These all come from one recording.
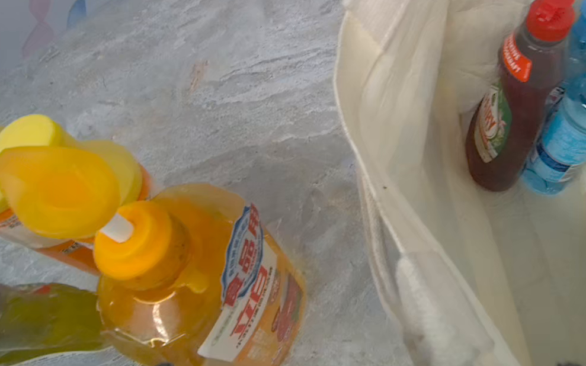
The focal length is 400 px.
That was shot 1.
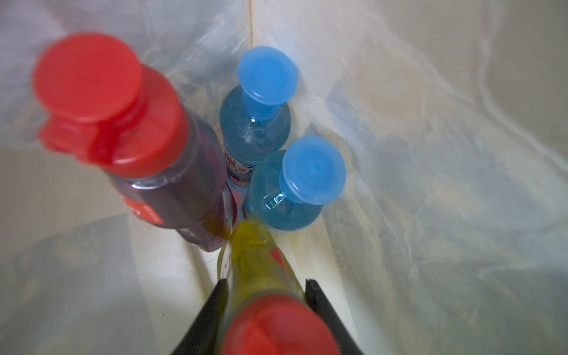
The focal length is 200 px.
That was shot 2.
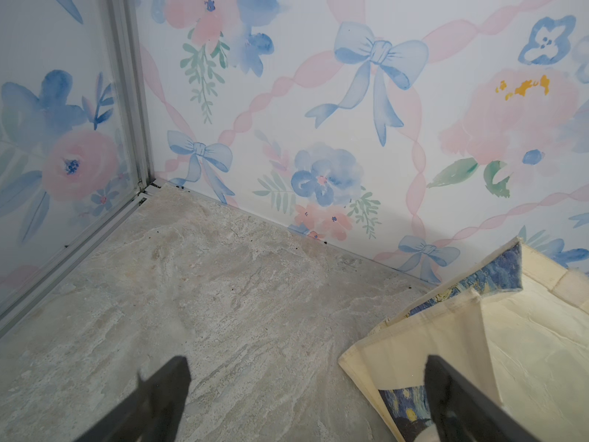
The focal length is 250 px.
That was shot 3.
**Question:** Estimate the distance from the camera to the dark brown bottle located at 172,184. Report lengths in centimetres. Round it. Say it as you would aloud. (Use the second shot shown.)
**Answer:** six centimetres

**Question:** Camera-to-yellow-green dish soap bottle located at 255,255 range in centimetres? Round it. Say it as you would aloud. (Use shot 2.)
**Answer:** nine centimetres

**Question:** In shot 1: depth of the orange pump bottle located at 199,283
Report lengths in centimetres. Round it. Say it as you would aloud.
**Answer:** twenty-one centimetres

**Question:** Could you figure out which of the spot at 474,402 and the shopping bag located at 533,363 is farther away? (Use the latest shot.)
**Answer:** the shopping bag located at 533,363

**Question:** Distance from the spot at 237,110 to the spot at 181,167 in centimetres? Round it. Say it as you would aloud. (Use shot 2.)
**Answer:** six centimetres

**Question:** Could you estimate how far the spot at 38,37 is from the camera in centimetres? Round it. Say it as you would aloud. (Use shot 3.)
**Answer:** thirty-three centimetres

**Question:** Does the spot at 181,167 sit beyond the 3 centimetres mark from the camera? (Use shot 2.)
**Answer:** yes

